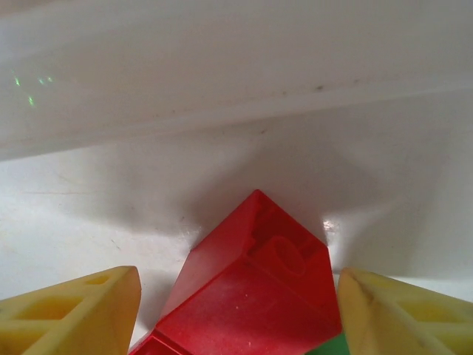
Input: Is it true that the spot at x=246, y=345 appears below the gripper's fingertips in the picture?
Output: yes
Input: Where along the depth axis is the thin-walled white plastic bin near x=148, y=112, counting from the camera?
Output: 3.4in
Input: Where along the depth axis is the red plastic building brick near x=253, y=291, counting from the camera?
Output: 2.8in
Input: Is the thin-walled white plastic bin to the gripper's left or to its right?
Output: left
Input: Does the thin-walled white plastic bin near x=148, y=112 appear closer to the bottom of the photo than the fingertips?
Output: no
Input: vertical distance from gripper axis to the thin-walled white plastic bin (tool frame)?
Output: up by 2.0in
